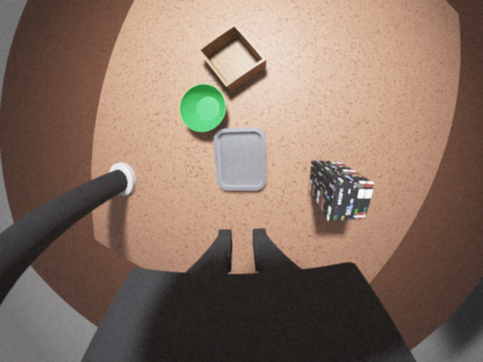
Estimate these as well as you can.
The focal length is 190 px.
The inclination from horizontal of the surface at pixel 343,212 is 0 deg.
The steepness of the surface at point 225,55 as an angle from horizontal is 0 deg.
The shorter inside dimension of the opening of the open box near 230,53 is 3 in.
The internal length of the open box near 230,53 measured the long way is 4 in.
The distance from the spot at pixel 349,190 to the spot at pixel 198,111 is 13 in.
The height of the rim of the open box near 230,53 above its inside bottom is 2 in.
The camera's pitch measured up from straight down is 19 deg.
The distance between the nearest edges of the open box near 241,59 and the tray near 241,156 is 3 in.
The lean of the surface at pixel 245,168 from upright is 90 deg.
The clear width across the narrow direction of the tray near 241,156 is 4 in.
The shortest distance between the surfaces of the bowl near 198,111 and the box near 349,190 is 8 in.
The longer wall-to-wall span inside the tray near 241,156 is 5 in.
